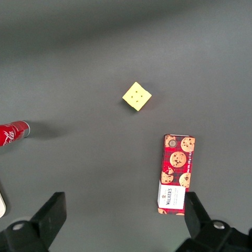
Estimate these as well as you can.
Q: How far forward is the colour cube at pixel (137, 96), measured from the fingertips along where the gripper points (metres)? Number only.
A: 0.40
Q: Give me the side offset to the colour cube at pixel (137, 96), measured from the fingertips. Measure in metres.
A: right by 0.01
